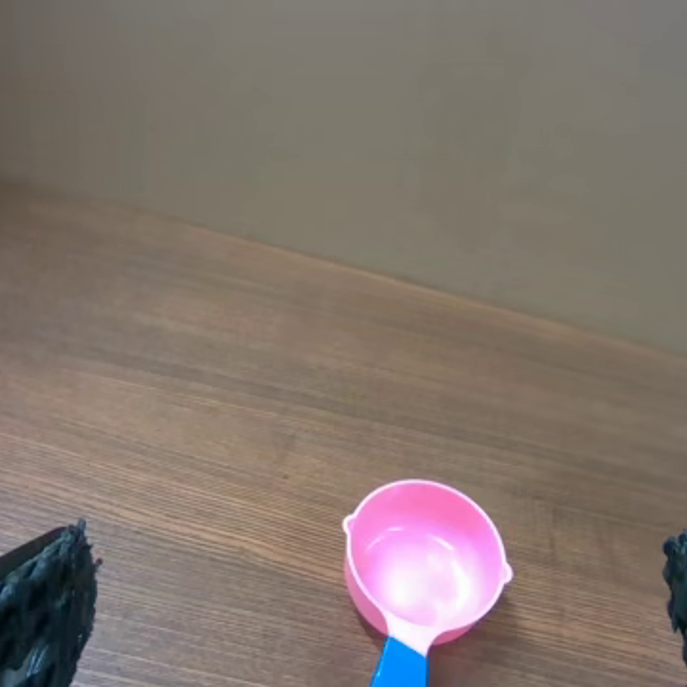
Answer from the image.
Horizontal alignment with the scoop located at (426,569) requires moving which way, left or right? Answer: Right
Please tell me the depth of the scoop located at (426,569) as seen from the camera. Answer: About 12.2 in
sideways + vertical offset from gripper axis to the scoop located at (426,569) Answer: 0.6 in to the right / 6.5 in down
